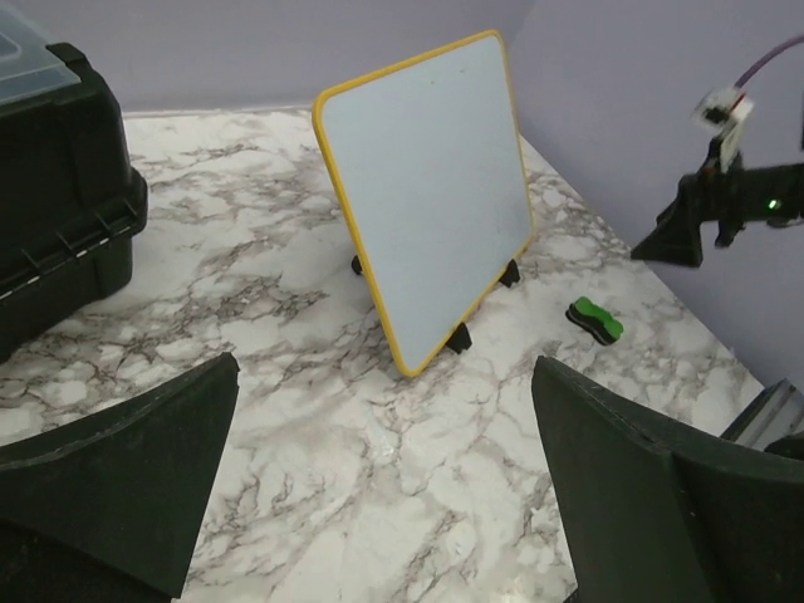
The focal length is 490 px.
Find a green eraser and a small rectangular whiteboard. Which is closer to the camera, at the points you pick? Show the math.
Green eraser: pixel (591, 317), depth ≈ 66.2 cm
Small rectangular whiteboard: pixel (417, 135), depth ≈ 47.7 cm
Comparison: 47.7 < 66.2
Closer: small rectangular whiteboard
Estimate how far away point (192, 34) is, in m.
0.592
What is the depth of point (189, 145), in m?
0.617
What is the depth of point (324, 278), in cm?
56.5
